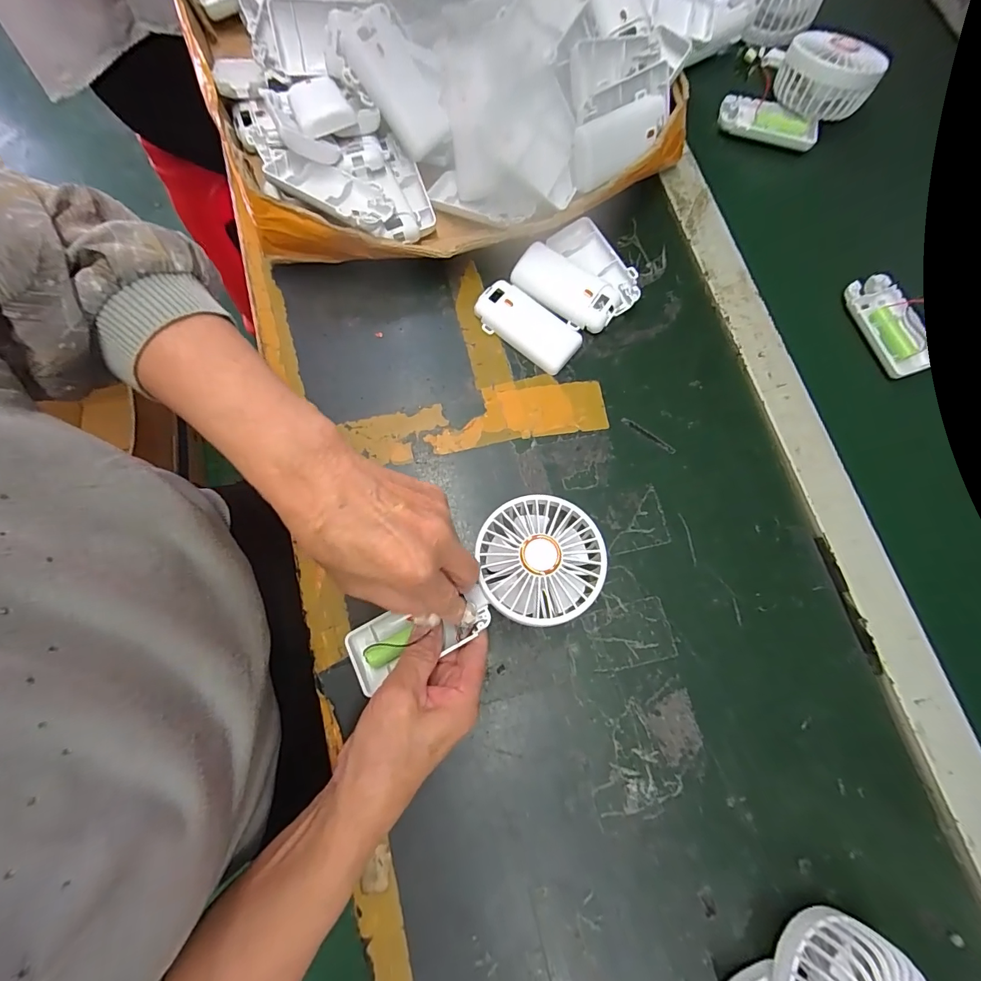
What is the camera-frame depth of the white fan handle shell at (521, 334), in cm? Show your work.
Opposite edges: (480, 295), (571, 358)
Physical span parallel to the image plane: about 9.6 cm
Span in the image = sqrt((571 - 480)^2 + (358 - 295)^2) = 111 px
Focal length: about 430 px
Depth = focal length * physical span / span in the image = 430 * 9.6 / 111 = 37.2 cm
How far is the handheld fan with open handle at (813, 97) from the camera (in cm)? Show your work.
Opposite edges: (852, 36), (756, 142)
Physical span parallel to the image plane: about 13.7 cm
Span in the image = sqrt((852 - 756)^2 + (142 - 36)^2) = 143 px
Depth = focal length * physical span / span in the image = 430 * 13.7 / 143 = 41.2 cm
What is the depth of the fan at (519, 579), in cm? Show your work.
Opposite edges: (344, 645), (605, 544)
Physical span parallel to the image plane: about 19.1 cm
Span in the image = sqrt((605 - 344)^2 + (645 - 544)^2) = 280 px
Depth = focal length * physical span / span in the image = 430 * 19.1 / 280 = 29.3 cm
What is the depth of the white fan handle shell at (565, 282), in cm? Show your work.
Opposite edges: (518, 260), (612, 318)
Physical span parallel to the image plane: about 9.7 cm
Span in the image = sqrt((612 - 518)^2 + (318 - 260)^2) = 110 px
Depth = focal length * physical span / span in the image = 430 * 9.7 / 110 = 37.9 cm
